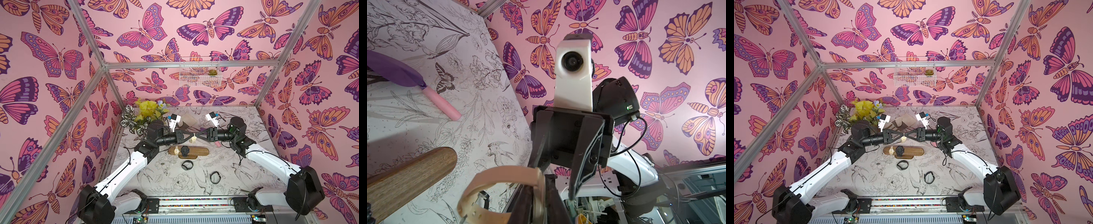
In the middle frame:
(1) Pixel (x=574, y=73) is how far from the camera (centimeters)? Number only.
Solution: 14.5
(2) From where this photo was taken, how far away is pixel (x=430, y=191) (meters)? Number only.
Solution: 0.272
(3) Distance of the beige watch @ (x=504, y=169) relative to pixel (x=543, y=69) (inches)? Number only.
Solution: 26.0
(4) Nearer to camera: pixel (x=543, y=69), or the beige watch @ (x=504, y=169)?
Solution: beige watch @ (x=504, y=169)
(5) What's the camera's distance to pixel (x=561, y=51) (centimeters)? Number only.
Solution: 13.5
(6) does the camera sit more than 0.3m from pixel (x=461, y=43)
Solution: Yes
